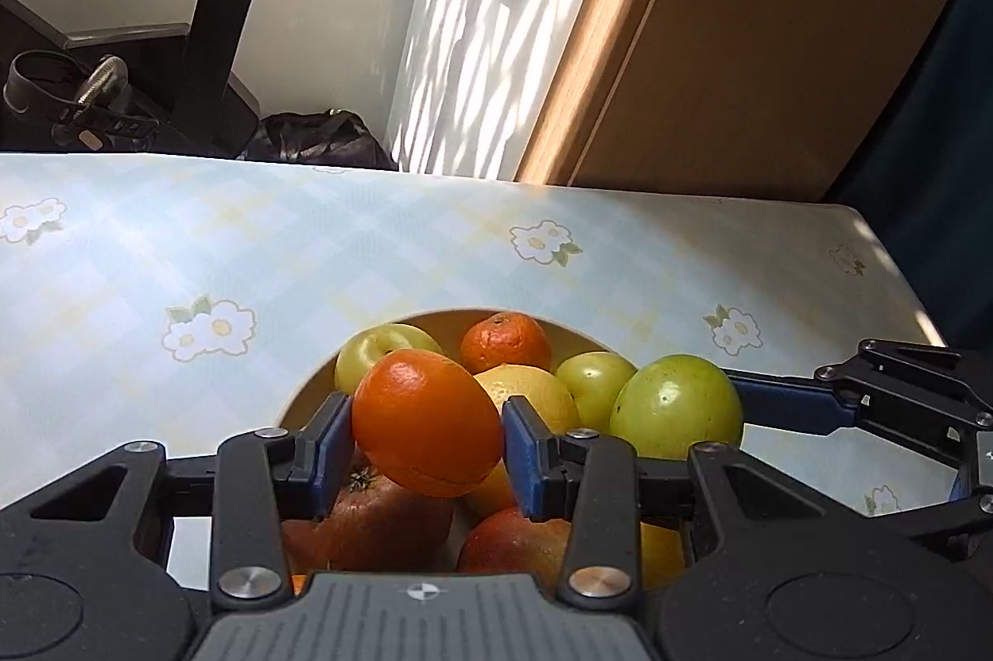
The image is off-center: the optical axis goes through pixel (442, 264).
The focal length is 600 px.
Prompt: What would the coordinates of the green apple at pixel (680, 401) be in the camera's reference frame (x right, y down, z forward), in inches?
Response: [3.0, 1.6, 6.5]

